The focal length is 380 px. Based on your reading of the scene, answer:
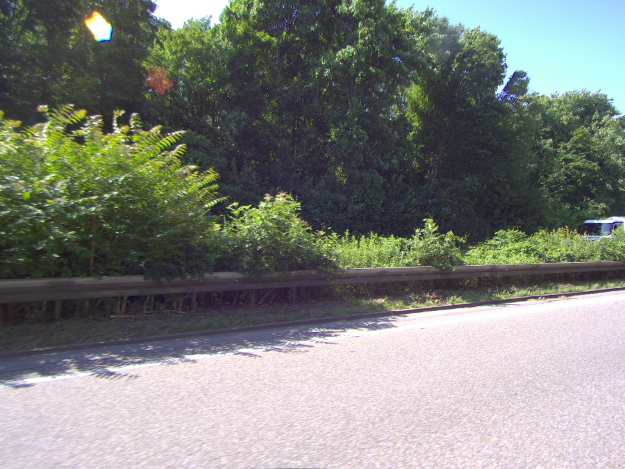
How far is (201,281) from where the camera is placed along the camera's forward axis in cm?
634

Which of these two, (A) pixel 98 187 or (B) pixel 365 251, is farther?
(B) pixel 365 251

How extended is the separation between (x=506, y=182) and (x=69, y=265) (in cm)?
4316

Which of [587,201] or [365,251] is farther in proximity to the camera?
[587,201]

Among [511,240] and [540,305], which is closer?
[540,305]

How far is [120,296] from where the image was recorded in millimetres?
5957

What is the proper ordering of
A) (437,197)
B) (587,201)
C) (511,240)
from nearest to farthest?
(511,240), (437,197), (587,201)

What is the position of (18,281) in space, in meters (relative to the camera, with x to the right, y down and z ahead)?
(-3.91, 0.59, 4.94)

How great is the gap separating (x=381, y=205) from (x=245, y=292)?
25529 mm

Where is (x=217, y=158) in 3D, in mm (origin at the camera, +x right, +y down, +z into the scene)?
(-6154, -4706, 24563)

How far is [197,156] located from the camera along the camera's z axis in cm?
2236

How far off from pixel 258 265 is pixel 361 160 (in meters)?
24.5

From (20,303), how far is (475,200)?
136 feet

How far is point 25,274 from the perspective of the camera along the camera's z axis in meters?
5.38

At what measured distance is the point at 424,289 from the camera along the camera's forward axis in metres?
9.38

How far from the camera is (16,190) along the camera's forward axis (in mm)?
5059

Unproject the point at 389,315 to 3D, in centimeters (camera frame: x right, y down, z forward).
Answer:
(146, 149, 741)

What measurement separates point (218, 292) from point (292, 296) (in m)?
1.51

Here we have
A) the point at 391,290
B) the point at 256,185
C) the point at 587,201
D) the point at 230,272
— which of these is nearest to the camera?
the point at 230,272

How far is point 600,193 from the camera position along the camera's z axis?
1996 inches

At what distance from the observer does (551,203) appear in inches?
1860

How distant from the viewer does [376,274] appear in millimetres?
8434

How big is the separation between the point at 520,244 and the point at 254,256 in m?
9.89
